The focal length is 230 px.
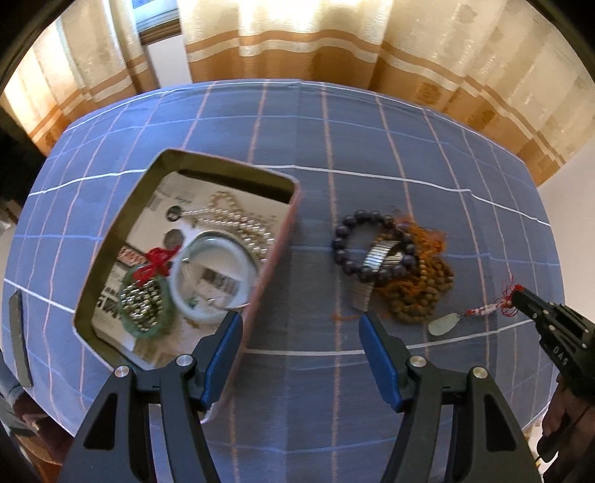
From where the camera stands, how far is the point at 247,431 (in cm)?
14.7

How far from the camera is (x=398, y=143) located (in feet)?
0.862

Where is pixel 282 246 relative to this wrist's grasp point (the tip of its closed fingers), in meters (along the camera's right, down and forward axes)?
(-0.014, -0.042, 0.050)

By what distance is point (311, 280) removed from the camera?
0.196m

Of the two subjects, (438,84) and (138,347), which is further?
(438,84)

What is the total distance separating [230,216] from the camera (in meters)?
0.206

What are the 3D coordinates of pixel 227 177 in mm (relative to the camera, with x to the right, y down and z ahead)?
(-69, -75, 201)

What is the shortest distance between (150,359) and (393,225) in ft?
0.864

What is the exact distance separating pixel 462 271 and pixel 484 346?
94 mm

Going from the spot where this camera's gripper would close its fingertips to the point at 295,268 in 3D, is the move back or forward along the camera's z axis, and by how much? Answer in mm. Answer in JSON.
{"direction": "forward", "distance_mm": 68}

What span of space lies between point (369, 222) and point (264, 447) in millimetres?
233

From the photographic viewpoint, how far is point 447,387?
61mm

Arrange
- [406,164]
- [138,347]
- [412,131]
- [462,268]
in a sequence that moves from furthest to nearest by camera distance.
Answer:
1. [412,131]
2. [406,164]
3. [462,268]
4. [138,347]

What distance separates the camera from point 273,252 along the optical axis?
153 millimetres

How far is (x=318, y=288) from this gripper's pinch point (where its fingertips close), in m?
0.066

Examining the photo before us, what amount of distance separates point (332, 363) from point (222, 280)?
117 millimetres

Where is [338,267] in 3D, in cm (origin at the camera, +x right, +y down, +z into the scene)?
(3.4, 1.1, 20.1)

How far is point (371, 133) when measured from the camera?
264 mm

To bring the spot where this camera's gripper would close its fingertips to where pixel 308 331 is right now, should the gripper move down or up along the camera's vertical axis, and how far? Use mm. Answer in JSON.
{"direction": "down", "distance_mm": 27}

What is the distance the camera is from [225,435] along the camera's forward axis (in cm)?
14.3

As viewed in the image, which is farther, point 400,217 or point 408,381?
point 400,217

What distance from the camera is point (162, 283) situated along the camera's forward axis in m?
0.168

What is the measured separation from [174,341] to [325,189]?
20.6 cm

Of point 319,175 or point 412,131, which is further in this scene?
point 412,131

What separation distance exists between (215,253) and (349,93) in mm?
311

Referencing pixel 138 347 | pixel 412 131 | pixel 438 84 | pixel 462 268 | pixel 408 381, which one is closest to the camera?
pixel 408 381

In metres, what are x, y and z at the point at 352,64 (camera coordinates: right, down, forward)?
(0.157, -0.569, 0.487)
